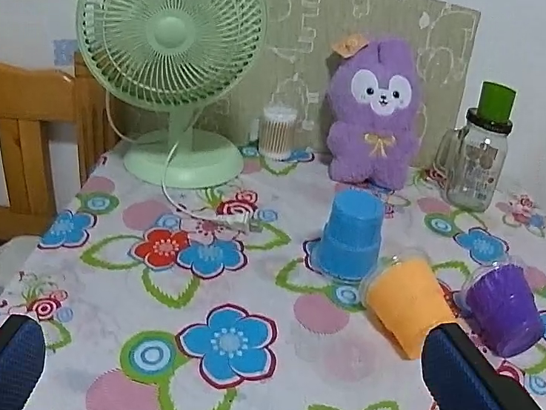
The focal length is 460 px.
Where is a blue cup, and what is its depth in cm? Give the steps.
Position in the image: (349, 235)
Edge pixels: (333, 279), (371, 193)
Span in the image = √((371 − 333)² + (279 − 193)²) = 94 px
Physical span ≈ 9.7 cm
Distance from the camera = focal length × physical span ÷ span in the image = 460 × 9.7 ÷ 94 = 47.5 cm
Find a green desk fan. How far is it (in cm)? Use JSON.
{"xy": [175, 57], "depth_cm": 48.6}
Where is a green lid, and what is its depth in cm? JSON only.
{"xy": [496, 102], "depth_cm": 55.0}
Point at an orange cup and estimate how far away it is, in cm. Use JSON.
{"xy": [408, 309], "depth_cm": 35.7}
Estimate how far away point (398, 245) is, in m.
0.52
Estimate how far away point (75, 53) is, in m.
0.66
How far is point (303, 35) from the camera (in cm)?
67.0
